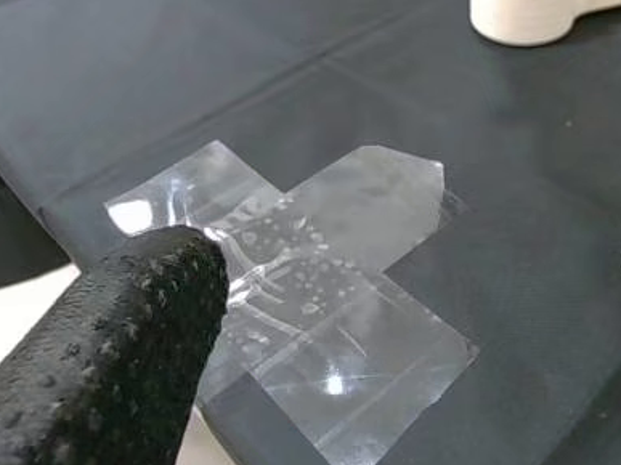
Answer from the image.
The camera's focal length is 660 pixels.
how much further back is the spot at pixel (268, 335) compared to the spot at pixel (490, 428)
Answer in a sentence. The depth offset of the spot at pixel (268, 335) relative to the spot at pixel (490, 428) is 0.031 metres.
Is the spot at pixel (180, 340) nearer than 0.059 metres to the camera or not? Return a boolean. false
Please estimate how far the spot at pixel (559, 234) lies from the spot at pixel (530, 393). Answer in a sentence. The 3D distance between the spot at pixel (559, 234) and the spot at pixel (530, 393) comes to 0.059 metres.
